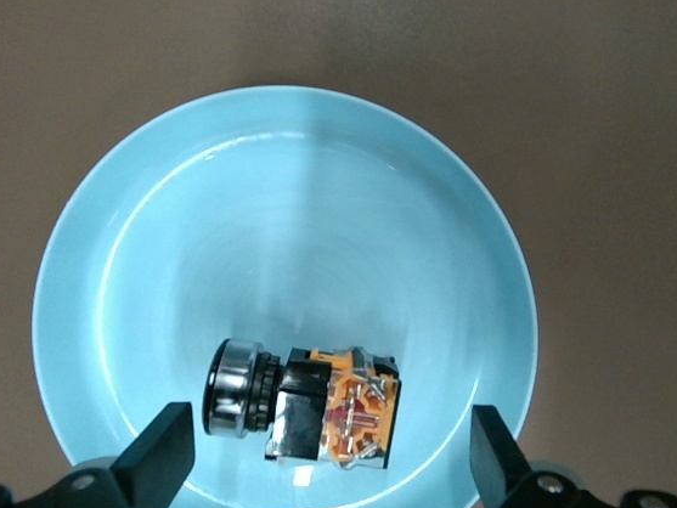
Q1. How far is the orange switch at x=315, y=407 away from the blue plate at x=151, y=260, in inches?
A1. 3.4 inches or so.

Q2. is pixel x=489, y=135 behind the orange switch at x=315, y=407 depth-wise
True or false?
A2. True.

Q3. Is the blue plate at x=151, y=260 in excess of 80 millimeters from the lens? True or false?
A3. True.

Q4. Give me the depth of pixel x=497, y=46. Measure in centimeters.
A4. 18.1 centimeters, roughly.

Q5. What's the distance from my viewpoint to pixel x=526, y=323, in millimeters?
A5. It's about 171 millimeters away.

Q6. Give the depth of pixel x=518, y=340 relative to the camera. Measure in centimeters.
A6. Pixel x=518, y=340 sits about 17.4 centimeters away.

